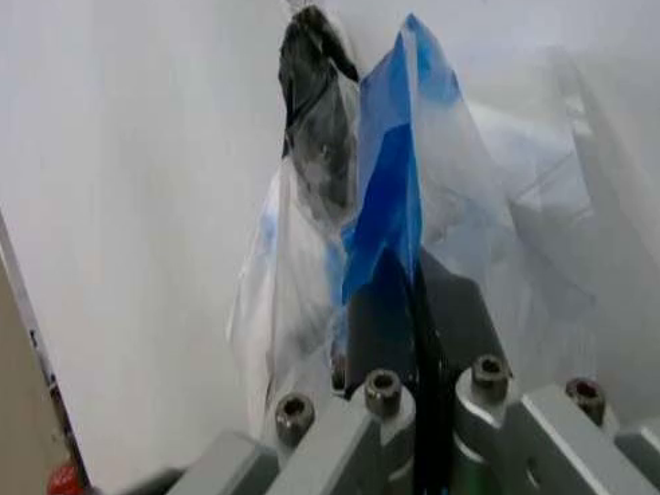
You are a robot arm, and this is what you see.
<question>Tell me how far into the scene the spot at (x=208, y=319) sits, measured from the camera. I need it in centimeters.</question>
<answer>49.8</answer>
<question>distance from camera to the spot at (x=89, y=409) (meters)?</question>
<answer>0.774</answer>
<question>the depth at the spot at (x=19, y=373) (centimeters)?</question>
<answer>187.9</answer>
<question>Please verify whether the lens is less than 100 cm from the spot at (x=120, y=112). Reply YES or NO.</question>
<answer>YES</answer>
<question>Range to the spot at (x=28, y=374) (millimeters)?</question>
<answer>1900</answer>
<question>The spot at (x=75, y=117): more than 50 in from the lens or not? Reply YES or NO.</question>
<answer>NO</answer>
